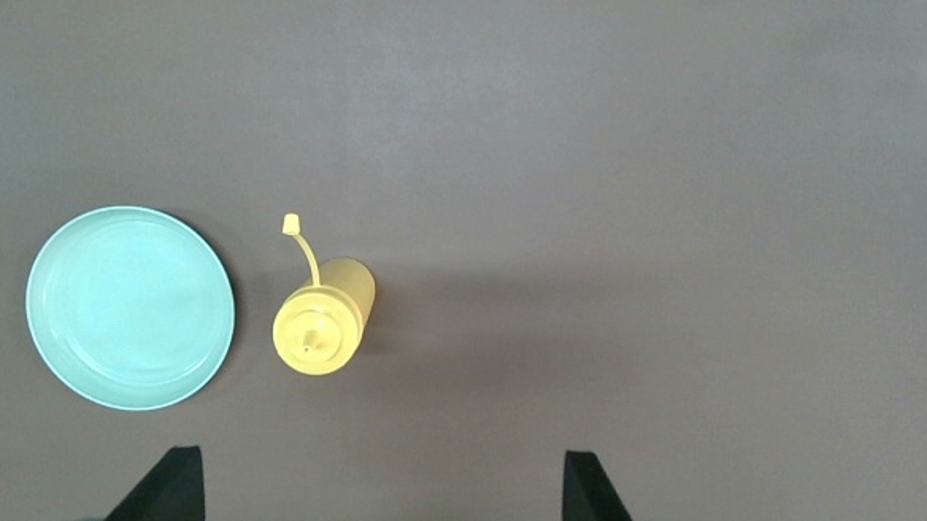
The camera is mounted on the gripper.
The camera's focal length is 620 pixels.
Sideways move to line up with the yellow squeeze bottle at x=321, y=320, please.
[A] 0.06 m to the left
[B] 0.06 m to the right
[A] 0.06 m to the left
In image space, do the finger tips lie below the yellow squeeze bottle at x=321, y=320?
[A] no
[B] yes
[B] yes
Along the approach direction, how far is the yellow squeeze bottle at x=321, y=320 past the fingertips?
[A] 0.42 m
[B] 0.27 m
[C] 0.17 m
[B] 0.27 m
